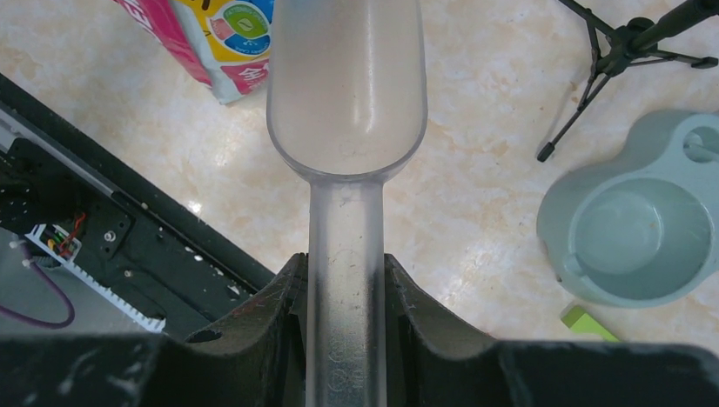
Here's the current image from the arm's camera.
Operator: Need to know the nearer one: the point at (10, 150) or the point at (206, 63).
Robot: the point at (206, 63)
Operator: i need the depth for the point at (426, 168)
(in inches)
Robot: 17.3 inches
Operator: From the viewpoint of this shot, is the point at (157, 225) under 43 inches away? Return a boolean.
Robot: true
